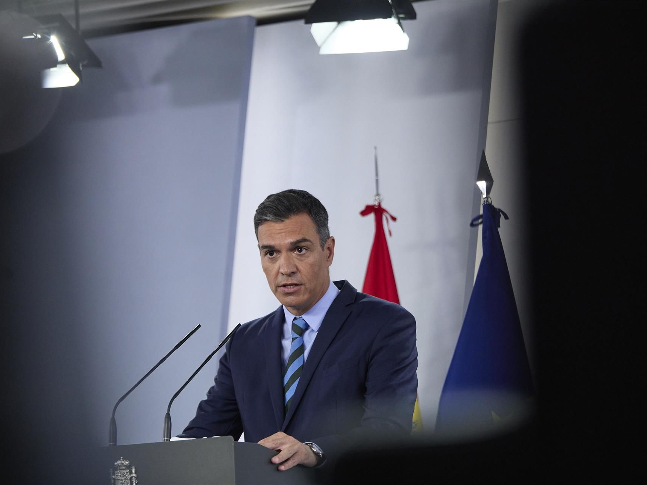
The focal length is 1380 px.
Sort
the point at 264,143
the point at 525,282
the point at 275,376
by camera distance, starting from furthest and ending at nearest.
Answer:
1. the point at 264,143
2. the point at 525,282
3. the point at 275,376

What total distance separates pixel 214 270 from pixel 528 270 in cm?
225

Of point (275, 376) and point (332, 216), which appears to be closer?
point (275, 376)

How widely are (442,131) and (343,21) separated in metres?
1.98

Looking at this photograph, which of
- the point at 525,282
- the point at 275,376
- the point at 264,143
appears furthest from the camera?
the point at 264,143

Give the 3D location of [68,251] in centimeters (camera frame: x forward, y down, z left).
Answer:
(928, 6, 172)

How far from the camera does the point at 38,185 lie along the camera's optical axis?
30.1 feet

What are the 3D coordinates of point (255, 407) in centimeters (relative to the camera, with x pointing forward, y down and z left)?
(449, 54, 22)

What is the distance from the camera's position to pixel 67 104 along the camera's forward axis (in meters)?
9.76

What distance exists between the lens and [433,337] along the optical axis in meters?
8.11

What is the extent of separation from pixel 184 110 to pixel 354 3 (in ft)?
9.65

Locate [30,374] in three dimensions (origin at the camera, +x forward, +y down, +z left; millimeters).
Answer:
(8130, 778, 1732)

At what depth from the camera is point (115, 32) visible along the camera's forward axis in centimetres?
1030

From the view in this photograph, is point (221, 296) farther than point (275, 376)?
Yes

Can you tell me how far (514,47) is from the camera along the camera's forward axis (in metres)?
8.66

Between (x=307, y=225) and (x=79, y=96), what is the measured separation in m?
5.36

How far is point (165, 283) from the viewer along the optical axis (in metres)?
9.06

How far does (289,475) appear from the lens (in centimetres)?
351

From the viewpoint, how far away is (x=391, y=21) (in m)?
7.25

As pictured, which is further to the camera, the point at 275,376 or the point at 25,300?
the point at 25,300

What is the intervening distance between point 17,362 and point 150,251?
67.4 inches

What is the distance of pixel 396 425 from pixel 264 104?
5.64 meters

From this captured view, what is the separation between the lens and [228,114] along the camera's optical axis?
30.4ft
